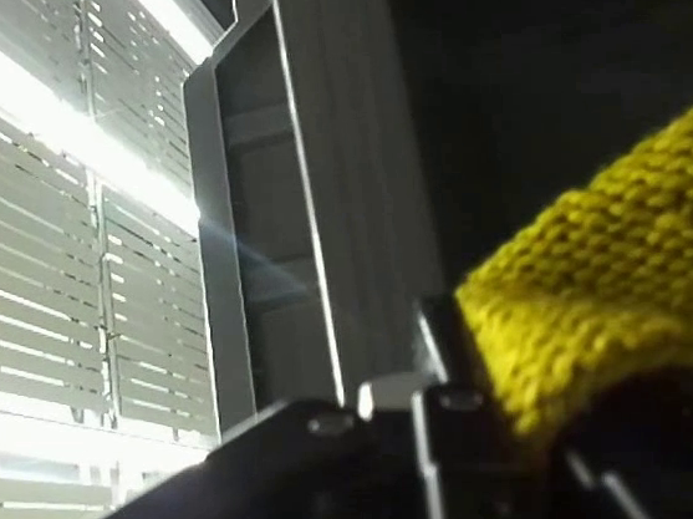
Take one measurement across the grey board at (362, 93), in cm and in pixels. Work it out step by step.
Physical size ~ 2.5 cm
Opposite edges: (290, 106), (405, 87)
Size in the image = sqrt((405 - 290)**2 + (106 - 87)**2) = 117 px
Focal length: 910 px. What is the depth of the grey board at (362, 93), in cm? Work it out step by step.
Depth = focal length * physical size / size in the image = 910 * 2.5 / 117 = 19.4 cm
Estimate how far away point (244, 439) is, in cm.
11.5
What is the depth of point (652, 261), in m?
0.137
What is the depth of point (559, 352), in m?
0.127
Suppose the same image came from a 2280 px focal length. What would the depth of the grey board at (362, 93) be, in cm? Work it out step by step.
Depth = focal length * physical size / size in the image = 2280 * 2.5 / 117 = 48.7 cm
